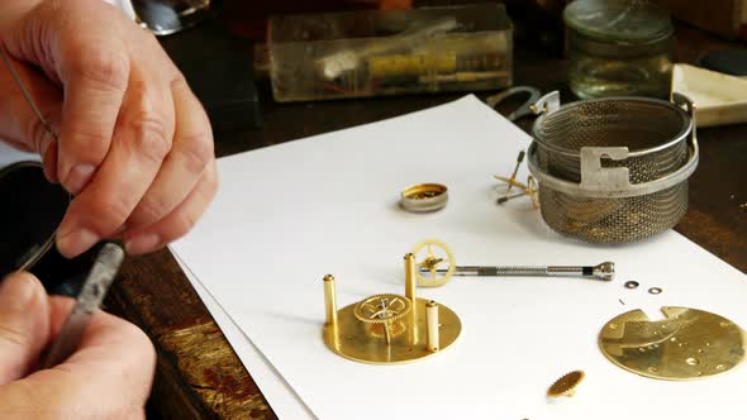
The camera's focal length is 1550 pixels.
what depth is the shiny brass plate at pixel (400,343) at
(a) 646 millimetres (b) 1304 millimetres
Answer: a
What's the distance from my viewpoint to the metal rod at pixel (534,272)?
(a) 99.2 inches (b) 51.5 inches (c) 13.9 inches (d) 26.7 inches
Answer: d
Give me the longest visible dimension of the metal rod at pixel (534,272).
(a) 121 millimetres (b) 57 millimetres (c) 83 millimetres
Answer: c
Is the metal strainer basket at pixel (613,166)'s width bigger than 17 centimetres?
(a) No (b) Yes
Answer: a
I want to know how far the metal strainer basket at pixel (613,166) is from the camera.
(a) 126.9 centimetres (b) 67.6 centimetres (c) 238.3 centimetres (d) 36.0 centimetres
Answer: b
